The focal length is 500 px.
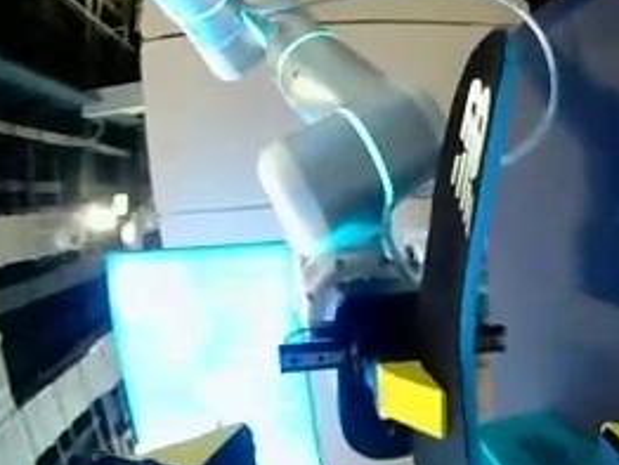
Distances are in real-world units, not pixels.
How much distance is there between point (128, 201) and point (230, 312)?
5.76 metres

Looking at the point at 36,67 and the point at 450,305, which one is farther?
the point at 36,67

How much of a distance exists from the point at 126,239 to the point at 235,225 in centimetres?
502.2

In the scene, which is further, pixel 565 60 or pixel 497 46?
pixel 565 60

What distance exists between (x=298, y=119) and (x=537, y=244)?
5.202 feet

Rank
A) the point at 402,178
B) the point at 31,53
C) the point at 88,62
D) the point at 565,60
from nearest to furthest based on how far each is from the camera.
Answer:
the point at 402,178, the point at 565,60, the point at 31,53, the point at 88,62

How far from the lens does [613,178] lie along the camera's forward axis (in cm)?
49.7

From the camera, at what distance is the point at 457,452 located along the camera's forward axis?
0.17m

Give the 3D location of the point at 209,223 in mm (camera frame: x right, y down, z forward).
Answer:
(-465, -44, 2270)

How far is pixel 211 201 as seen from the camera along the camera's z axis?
7.380 feet

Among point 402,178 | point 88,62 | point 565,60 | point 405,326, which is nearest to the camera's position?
point 405,326

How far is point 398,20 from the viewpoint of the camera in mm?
2093

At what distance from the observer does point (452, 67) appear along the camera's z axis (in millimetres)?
2124

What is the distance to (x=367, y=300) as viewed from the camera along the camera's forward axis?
0.972ft

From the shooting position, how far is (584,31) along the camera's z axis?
1.722 feet

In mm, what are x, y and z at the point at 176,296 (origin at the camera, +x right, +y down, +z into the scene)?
(-440, 201, 1581)

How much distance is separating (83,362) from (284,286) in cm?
569.7

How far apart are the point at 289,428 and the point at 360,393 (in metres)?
1.41

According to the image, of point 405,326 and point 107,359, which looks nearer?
point 405,326

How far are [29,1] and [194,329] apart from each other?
5325mm

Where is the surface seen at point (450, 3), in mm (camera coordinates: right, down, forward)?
(604, -1073, 2081)

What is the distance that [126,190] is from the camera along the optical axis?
22.316 feet

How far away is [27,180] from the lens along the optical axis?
5.25 meters
